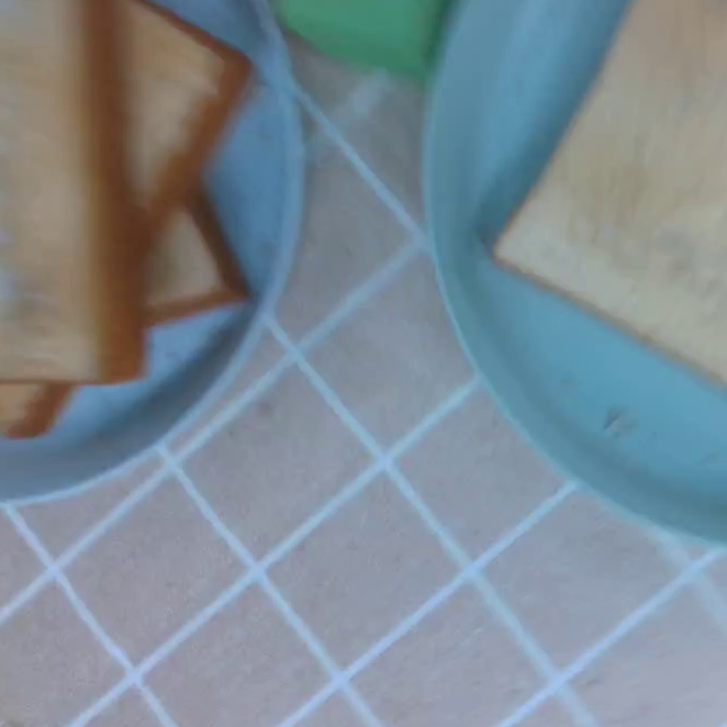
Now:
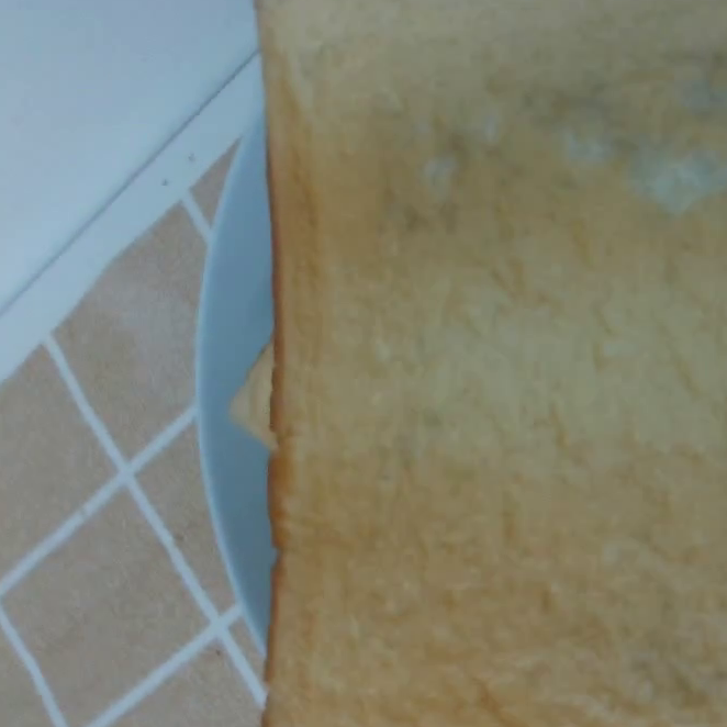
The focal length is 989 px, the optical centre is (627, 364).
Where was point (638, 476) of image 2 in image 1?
out of view
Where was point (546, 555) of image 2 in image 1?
out of view
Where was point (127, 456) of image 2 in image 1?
out of view
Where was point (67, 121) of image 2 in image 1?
out of view
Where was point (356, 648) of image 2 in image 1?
out of view
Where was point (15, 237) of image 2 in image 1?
out of view
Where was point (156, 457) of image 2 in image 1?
out of view
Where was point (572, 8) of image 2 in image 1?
out of view
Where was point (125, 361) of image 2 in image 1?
out of view
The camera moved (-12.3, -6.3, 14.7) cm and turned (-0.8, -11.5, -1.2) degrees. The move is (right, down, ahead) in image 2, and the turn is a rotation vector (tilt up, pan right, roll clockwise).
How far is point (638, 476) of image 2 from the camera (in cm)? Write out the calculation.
Same point in image 1: out of view, so can't triangulate
Depth ≈ 10.9 cm
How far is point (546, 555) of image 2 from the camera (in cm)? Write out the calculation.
Same point in image 1: out of view, so can't triangulate
Depth ≈ 11.1 cm
